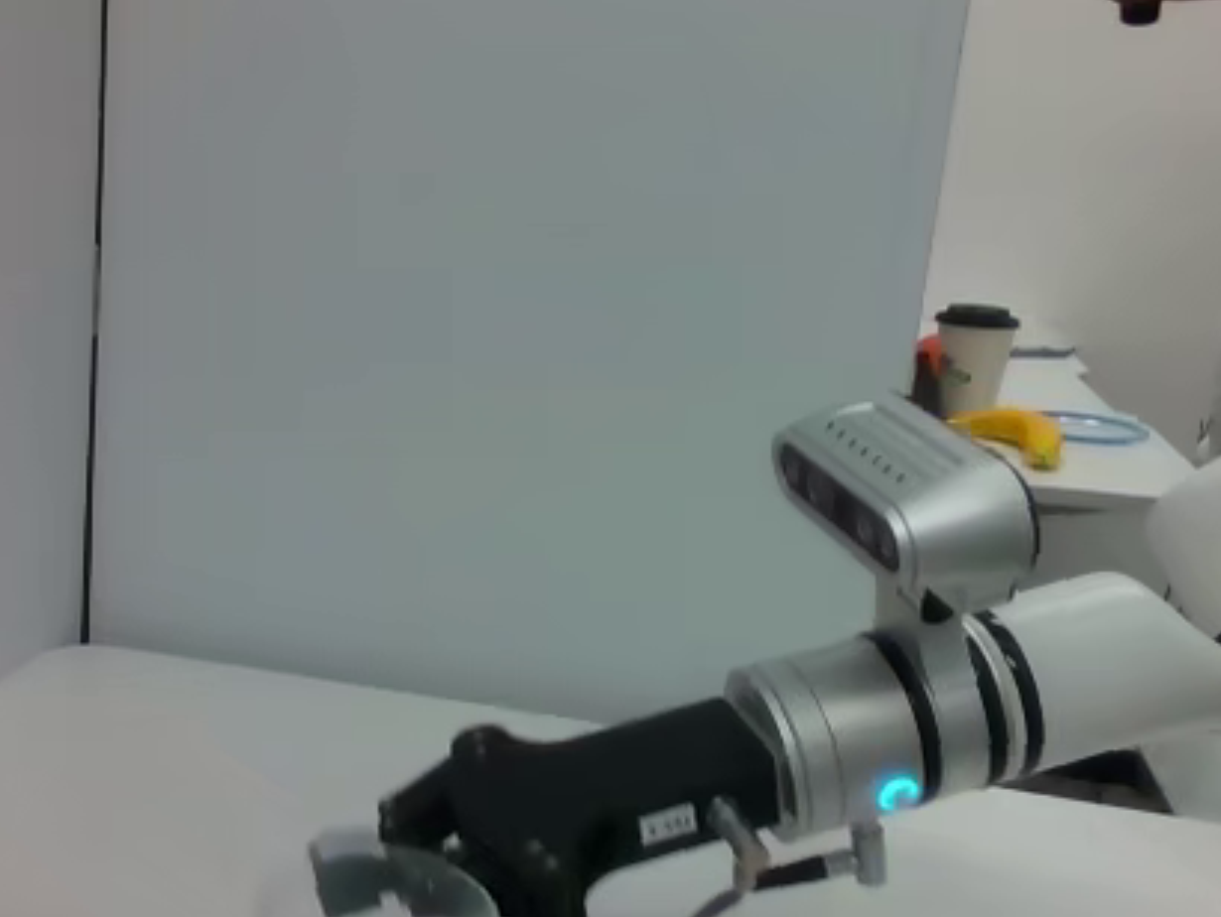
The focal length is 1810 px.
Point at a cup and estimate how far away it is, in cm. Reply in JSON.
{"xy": [975, 328], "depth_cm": 195.8}
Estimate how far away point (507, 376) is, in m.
0.866
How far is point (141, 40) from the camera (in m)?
0.868
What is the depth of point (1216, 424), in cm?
229.2
